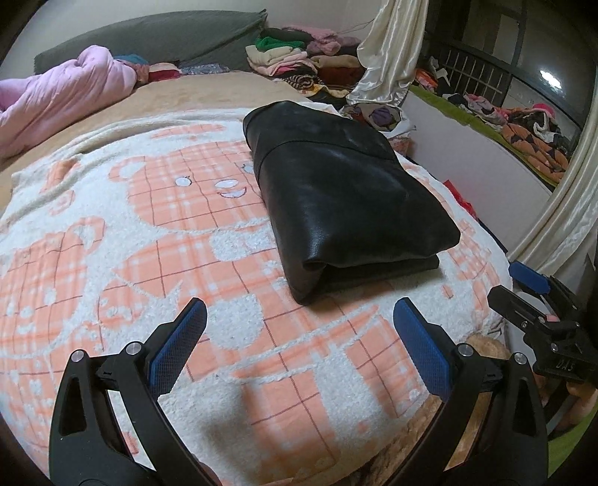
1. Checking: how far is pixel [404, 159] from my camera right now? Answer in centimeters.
52.4 cm.
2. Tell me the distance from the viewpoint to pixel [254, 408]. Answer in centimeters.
13.7 cm.
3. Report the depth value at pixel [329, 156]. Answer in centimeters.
23.3 cm.
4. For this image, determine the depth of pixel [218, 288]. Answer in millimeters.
204 mm.
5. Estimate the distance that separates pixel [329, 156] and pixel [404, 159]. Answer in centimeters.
39.4 cm.
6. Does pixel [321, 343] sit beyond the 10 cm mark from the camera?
Yes.
